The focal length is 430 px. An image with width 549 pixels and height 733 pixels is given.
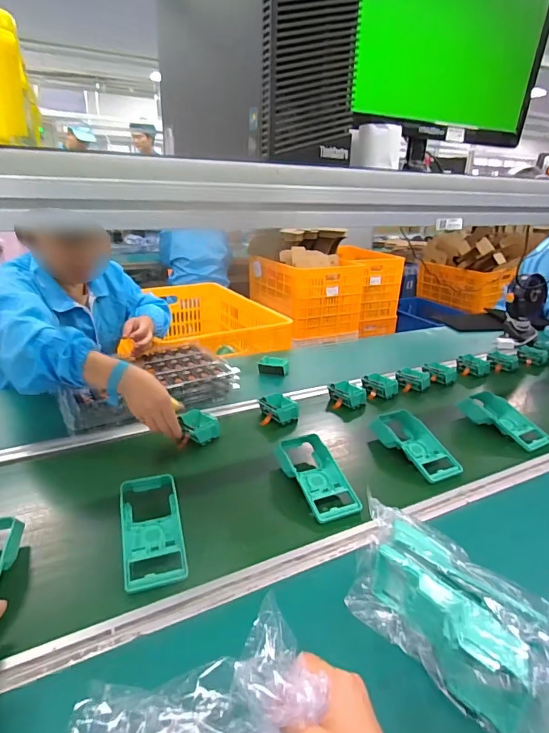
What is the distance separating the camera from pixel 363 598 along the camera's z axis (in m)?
0.544

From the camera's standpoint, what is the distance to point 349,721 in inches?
12.69

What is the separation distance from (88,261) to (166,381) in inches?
15.34

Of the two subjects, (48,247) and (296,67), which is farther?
(48,247)

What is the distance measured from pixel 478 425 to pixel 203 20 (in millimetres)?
914

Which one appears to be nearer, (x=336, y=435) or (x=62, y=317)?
(x=336, y=435)

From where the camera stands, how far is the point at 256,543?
2.082 feet

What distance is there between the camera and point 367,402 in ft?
3.453

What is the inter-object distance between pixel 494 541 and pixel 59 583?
0.642 meters

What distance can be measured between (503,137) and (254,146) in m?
0.635

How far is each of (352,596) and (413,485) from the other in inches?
11.43

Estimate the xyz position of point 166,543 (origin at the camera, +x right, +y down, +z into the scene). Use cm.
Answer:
(-14.9, 24.5, 59.9)

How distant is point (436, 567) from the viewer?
485 millimetres

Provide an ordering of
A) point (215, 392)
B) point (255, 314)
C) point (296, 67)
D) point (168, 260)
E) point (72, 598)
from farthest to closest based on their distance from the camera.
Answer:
point (168, 260), point (255, 314), point (215, 392), point (72, 598), point (296, 67)

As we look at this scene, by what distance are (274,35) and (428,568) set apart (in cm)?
56.9

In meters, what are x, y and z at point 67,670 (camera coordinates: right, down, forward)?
(-0.215, 0.316, 0.450)

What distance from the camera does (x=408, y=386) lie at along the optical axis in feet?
3.686

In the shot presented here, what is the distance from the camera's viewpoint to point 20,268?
1021 millimetres

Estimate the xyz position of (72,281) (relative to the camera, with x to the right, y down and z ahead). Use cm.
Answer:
(-50.9, -21.4, 109.0)

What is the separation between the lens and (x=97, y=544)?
2.147 ft

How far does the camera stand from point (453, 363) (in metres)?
1.292

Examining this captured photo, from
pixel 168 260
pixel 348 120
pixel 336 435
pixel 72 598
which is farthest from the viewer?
pixel 168 260
